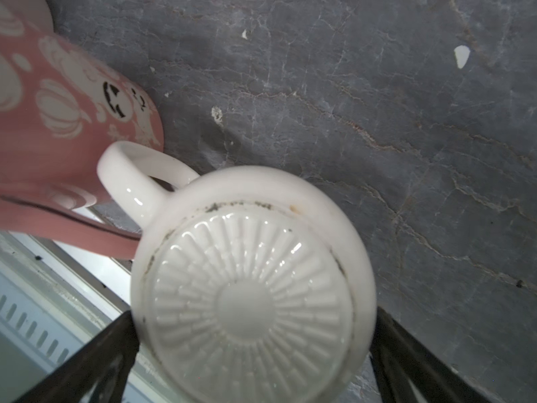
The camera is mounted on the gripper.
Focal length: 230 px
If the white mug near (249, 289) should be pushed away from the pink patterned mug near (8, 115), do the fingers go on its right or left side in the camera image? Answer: Left.
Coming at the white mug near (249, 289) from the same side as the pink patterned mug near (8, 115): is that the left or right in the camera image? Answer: Left.
